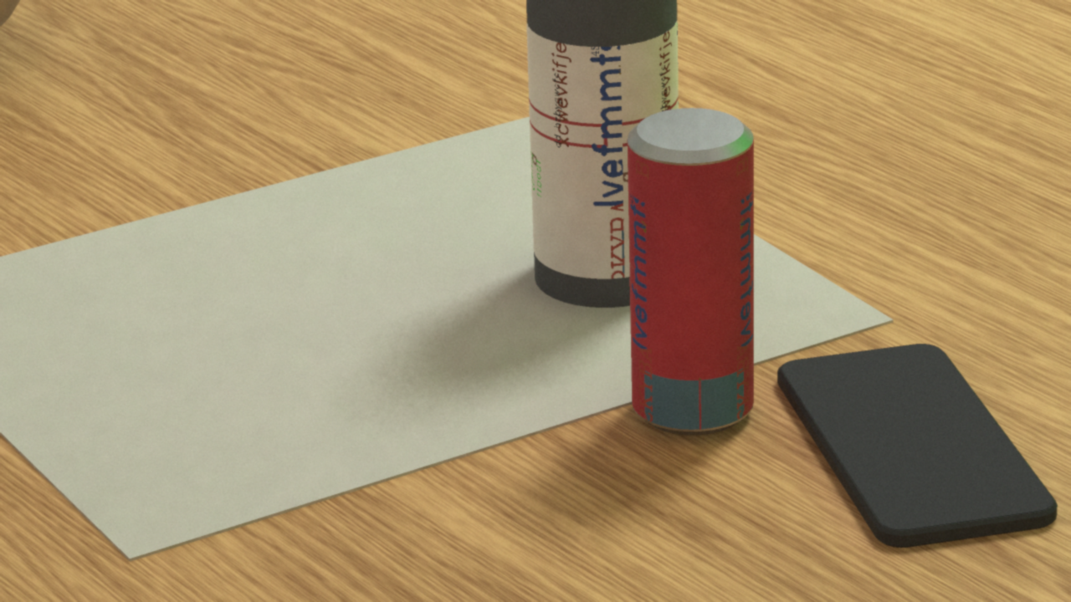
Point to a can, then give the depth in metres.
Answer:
[691, 270], 1.472 metres

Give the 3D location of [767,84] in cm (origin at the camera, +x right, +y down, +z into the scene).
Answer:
(12.3, -11.5, 186.3)

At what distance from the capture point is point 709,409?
150.1 cm

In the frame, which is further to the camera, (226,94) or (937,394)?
(226,94)

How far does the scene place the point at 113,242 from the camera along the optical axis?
1.70 metres

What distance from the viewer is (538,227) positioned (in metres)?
1.63

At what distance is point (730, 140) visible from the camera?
4.788ft

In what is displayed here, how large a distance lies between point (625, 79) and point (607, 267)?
0.307 ft

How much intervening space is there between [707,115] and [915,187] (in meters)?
0.28

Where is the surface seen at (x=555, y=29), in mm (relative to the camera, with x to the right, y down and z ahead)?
(9, -122, 1571)

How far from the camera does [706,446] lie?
1504mm

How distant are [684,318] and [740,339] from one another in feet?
0.10

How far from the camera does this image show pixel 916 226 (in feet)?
5.57

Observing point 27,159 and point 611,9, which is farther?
point 27,159

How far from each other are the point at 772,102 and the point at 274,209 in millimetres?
281

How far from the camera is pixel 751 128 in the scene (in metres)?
1.81

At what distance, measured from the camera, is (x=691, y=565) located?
141.5 centimetres
